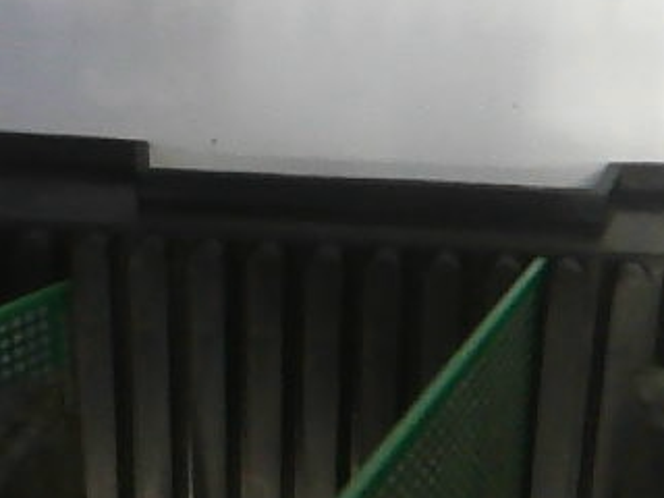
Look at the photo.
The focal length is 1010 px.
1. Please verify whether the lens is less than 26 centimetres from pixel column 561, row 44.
yes
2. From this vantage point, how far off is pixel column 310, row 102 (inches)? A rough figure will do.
7 inches
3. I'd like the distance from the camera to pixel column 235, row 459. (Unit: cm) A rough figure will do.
17 centimetres
